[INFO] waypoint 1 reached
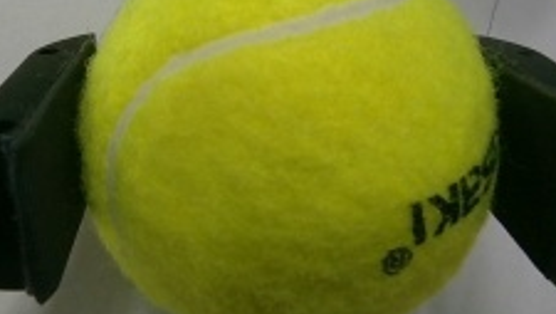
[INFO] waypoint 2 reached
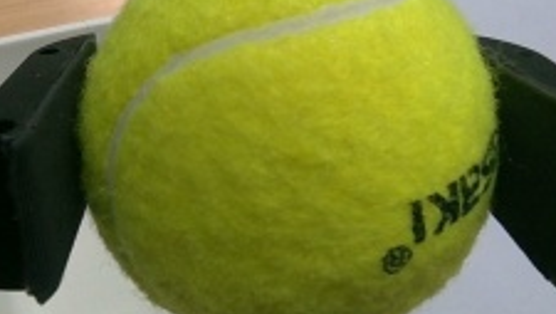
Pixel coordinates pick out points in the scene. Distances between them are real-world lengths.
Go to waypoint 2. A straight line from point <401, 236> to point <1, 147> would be 2 inches long.
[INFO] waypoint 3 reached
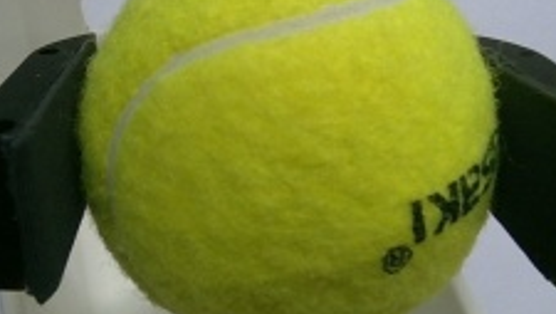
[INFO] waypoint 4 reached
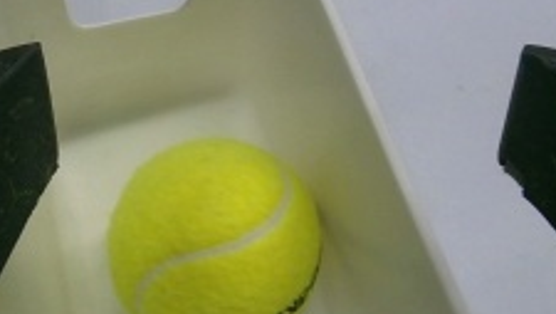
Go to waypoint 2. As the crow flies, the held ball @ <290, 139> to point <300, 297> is 1 inch.
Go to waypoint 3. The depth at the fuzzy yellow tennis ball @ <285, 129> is 3 inches.
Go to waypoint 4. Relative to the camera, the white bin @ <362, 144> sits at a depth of 5 inches.
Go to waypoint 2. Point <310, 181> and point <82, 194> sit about 2 inches from each other.
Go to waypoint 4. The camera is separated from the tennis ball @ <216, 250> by 6 inches.
